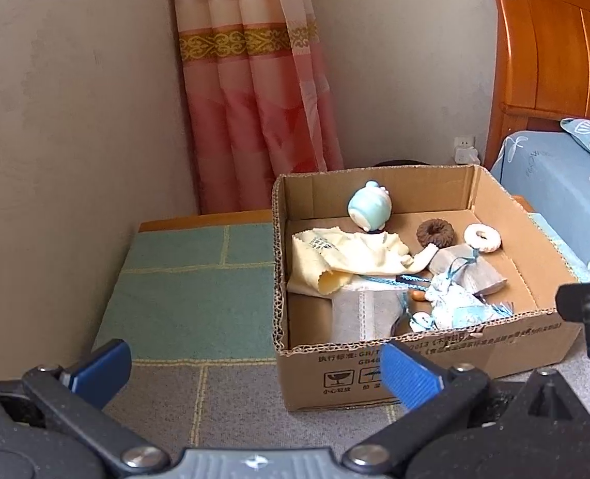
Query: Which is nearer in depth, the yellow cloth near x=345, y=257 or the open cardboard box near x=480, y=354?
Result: The open cardboard box
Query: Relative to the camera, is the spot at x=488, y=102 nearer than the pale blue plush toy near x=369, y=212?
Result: No
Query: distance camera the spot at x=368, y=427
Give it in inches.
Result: 10.4in
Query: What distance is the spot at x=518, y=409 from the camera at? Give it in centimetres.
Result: 7.0cm
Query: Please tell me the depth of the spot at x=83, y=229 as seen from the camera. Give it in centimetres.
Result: 35.9cm
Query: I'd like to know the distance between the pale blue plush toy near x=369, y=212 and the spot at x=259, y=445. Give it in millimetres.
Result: 266mm
